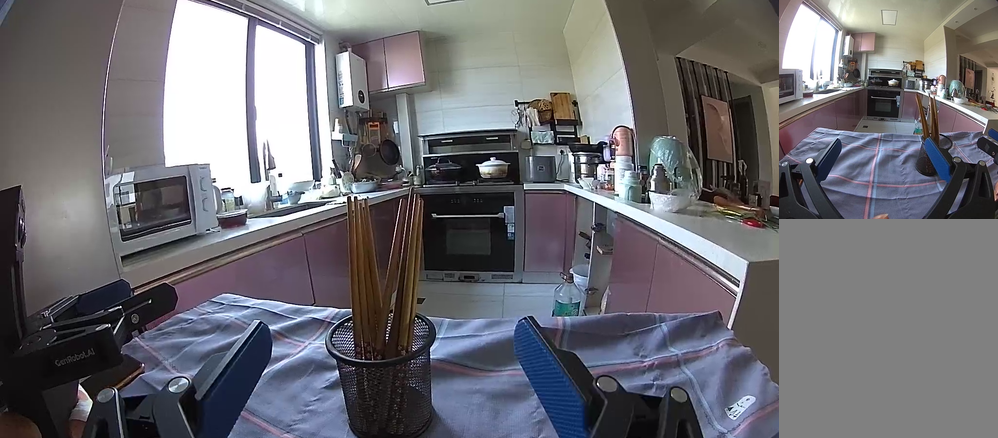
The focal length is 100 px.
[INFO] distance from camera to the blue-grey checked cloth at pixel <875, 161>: 276 mm
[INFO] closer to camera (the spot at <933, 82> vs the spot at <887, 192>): the spot at <887, 192>
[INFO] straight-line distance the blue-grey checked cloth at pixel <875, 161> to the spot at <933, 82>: 1986 mm
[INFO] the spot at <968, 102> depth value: 1181 mm
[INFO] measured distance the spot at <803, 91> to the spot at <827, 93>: 551 mm
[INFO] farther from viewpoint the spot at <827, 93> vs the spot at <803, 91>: the spot at <827, 93>
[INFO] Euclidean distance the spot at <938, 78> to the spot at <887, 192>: 1879 mm
